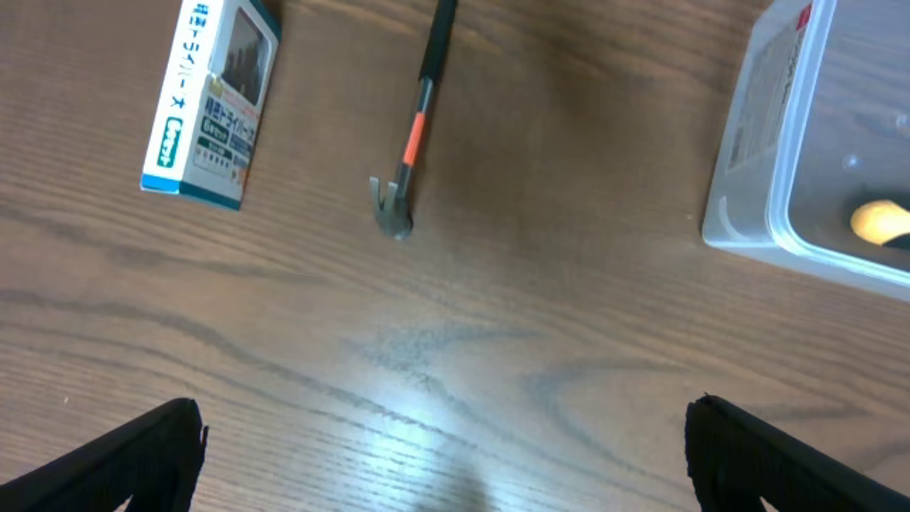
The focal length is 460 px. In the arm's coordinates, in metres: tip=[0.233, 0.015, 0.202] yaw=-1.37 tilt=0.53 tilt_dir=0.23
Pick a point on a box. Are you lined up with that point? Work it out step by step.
Box: pixel (229, 30)
Going straight down, the gripper lands at: (462, 332)
Error right in the image ~ -0.132 m
Error up in the image ~ 0.174 m
Image right, in the arm's axes = (cos(yaw), sin(yaw)) = (cos(-1.37), sin(-1.37)) = (0.199, -0.980)
Image up, in the arm's axes = (-sin(yaw), cos(yaw)) = (0.980, 0.199)
Move = error right * image right + error up * image up = -0.132 * (0.199, -0.980) + 0.174 * (0.980, 0.199) = (0.144, 0.164) m
Target = tip + move = (0.233, 0.015) + (0.144, 0.164) = (0.377, 0.179) m
Distance to move = sqrt(0.144**2 + 0.164**2) = 0.218 m
Lined up (within 0.02 m)? 0.218 >= 0.02, so no
